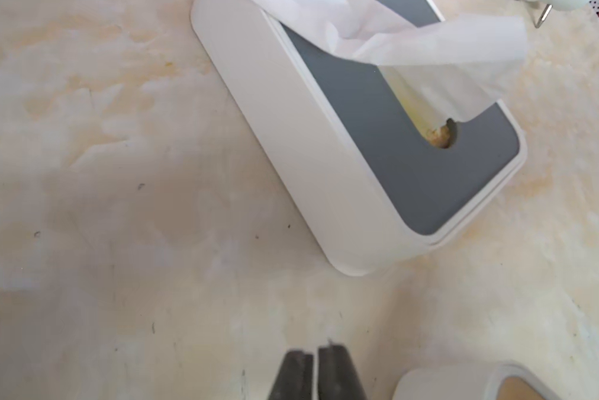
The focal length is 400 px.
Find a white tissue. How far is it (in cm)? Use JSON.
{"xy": [457, 59], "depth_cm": 15.4}
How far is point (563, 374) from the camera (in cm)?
25.4
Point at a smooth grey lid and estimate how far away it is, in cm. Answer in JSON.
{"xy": [430, 181], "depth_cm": 18.4}
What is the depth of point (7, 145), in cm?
16.3
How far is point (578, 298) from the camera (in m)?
0.293
